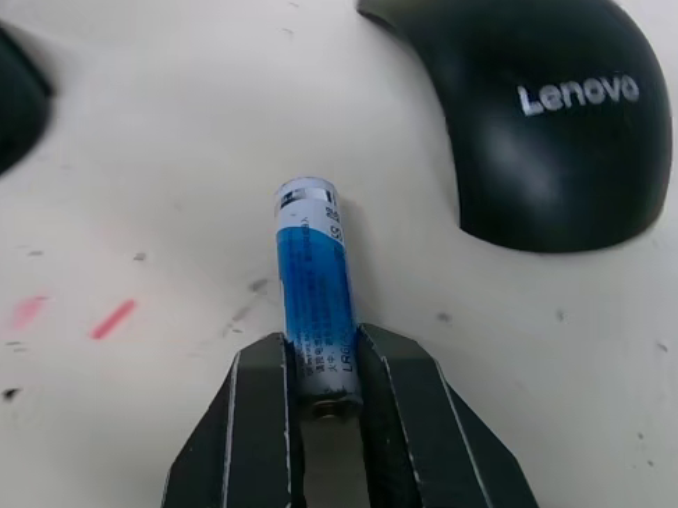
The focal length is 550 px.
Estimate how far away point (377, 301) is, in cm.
11.4
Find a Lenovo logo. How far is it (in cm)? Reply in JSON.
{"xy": [577, 93], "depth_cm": 11.5}
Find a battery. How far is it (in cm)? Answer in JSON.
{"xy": [316, 281], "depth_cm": 10.2}
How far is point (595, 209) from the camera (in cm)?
11.7
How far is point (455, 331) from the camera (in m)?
0.109
